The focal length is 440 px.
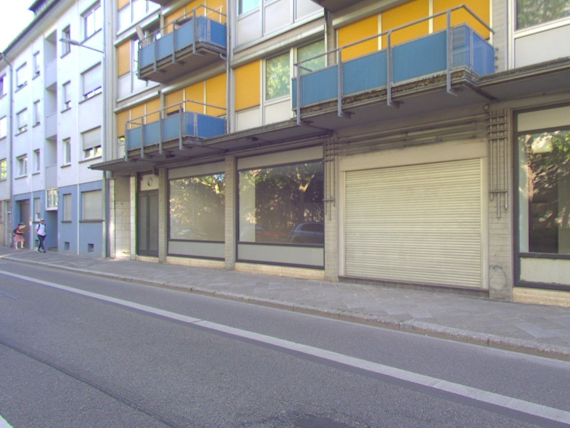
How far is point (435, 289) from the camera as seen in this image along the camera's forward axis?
28.2ft

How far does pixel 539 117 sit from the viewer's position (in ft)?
23.8

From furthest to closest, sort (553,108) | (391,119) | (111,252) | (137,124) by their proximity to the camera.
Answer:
1. (111,252)
2. (137,124)
3. (391,119)
4. (553,108)

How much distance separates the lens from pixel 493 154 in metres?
7.69

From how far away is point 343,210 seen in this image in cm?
1034

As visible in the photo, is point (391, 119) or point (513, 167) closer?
point (513, 167)

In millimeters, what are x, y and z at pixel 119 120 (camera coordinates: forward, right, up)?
(18975, -6919, 3827)

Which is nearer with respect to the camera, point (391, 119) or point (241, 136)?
point (391, 119)

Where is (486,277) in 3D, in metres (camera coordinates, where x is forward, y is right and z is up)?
(7.87, 3.75, -1.14)

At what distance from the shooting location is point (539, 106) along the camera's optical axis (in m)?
7.28

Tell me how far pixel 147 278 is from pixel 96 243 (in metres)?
8.72

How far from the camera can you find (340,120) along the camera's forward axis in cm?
942

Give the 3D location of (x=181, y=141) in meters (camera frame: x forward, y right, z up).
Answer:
(12.61, -2.91, 2.00)

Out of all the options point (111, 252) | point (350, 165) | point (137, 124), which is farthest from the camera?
point (111, 252)

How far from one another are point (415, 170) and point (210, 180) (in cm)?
874

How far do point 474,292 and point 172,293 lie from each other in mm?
6802

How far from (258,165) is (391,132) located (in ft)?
14.9

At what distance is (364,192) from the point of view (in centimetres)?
994

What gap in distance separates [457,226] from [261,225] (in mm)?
11782

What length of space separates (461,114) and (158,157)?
33.1ft

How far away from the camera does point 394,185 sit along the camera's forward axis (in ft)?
30.6

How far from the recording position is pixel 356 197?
10.1 m

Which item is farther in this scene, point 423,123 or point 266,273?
point 266,273
